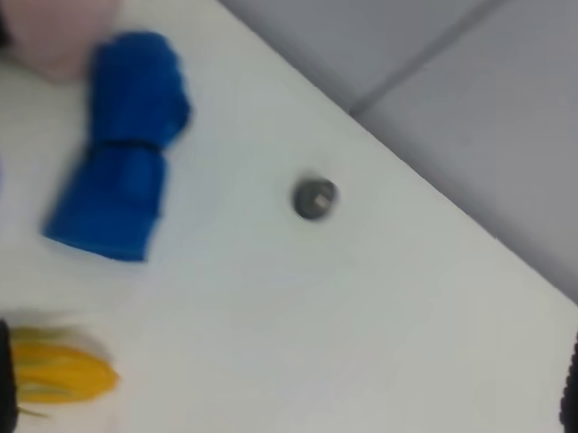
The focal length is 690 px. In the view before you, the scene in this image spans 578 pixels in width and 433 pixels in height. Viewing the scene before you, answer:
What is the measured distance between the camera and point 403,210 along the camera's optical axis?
1.927 feet

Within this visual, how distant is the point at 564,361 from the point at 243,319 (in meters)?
0.288

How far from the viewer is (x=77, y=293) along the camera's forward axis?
0.475m

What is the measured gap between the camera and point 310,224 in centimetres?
55.2

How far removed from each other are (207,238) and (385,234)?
152 millimetres

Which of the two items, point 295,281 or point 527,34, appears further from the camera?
point 295,281

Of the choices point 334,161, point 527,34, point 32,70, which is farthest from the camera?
point 334,161

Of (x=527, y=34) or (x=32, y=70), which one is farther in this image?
(x=32, y=70)

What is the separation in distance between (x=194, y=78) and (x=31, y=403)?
264 millimetres

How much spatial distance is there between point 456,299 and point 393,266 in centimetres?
6.2

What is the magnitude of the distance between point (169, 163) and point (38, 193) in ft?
0.314

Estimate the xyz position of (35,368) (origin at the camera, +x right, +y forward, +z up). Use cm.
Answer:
(-16.0, 44.5, -9.6)

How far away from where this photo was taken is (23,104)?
0.488 m

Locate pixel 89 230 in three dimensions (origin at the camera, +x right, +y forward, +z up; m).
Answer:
(-0.131, 0.457, -0.009)

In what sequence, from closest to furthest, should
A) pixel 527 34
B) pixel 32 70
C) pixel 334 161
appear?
pixel 527 34 → pixel 32 70 → pixel 334 161

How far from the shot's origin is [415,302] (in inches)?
22.43

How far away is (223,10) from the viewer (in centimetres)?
56.8

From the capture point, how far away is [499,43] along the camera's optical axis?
1.455 ft

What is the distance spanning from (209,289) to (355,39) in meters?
0.215

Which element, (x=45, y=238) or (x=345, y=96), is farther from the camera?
(x=345, y=96)

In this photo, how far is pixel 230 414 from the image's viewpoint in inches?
19.47

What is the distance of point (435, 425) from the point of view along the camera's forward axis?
21.62 inches

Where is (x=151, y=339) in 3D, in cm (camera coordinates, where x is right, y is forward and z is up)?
(-9.6, 48.7, -8.6)
